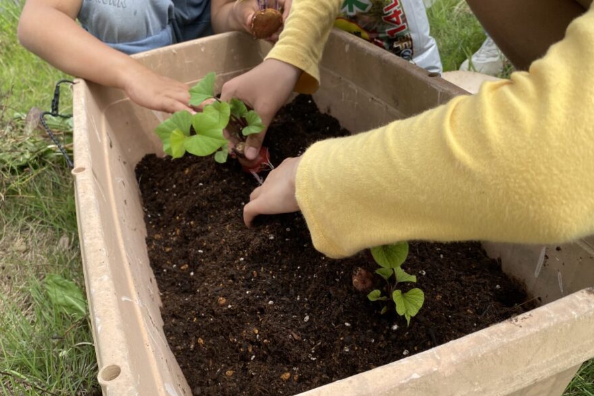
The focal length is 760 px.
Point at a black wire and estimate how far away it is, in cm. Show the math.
Position in the image: (59, 115)
Edges: (56, 82), (68, 167)
Apparent span = √((68 − 56)² + (167 − 82)²) = 86 px
True span ≈ 11.1 cm
Depth = focal length × true span / apparent span = 760 × 11.1 / 86 = 98.1 cm
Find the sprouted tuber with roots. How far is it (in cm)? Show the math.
Position in the image: (212, 128)
Edges: (167, 118), (267, 150)
Apparent span = √((267 − 167)² + (150 − 118)²) = 105 px
True span ≈ 11.1 cm
Depth = focal length × true span / apparent span = 760 × 11.1 / 105 = 80.3 cm
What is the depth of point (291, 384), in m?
0.702
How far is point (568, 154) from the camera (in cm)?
52.4
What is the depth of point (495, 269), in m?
0.803
